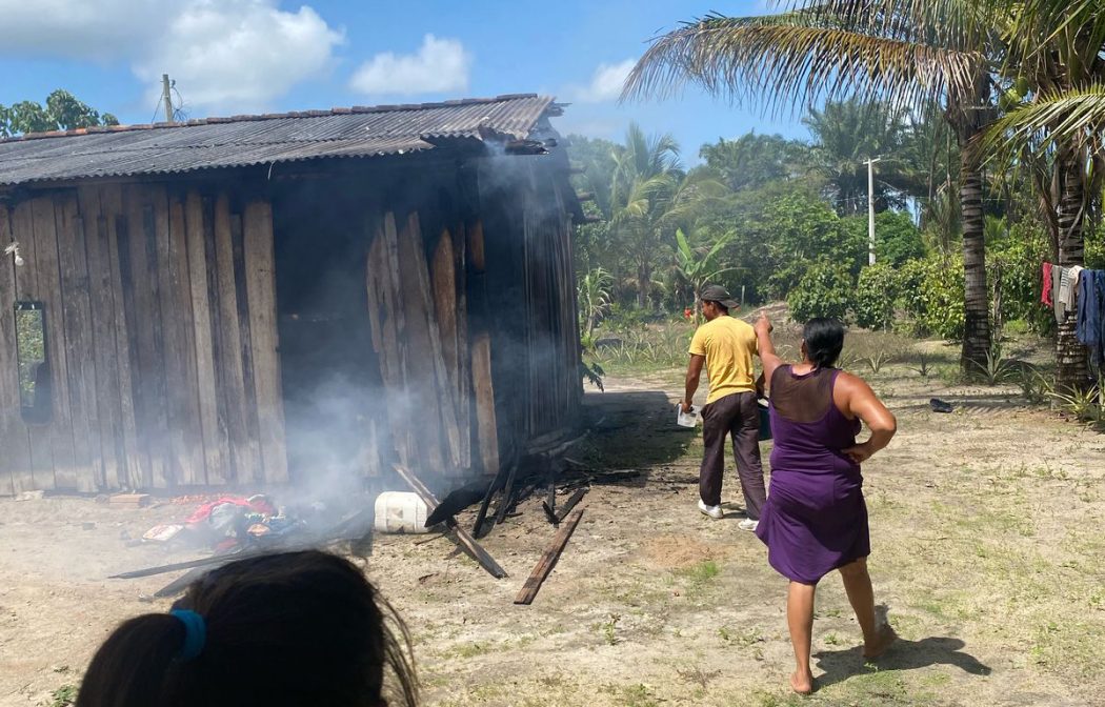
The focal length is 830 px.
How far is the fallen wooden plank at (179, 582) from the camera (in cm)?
559.0
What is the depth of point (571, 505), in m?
7.309
